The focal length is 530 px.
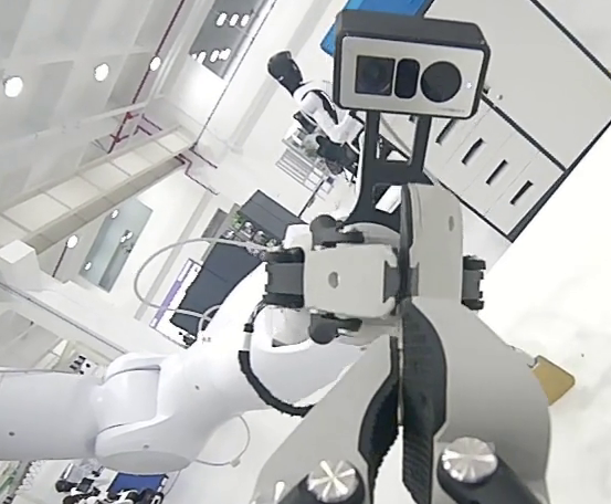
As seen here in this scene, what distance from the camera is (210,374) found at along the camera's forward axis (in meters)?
0.493

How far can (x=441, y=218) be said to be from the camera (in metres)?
0.230

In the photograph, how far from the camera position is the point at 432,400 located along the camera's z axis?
0.350 ft

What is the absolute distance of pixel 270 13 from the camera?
6.892 m

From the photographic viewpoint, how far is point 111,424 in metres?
0.503

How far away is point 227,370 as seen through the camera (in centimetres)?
48.7

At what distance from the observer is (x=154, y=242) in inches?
294.88

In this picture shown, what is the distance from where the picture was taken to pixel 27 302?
5.275 meters

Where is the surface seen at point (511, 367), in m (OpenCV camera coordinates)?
(0.043, 0.023, 0.104)

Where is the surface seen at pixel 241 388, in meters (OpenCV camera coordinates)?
(-0.060, 0.124, 0.487)

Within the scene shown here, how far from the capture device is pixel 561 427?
32.3 cm
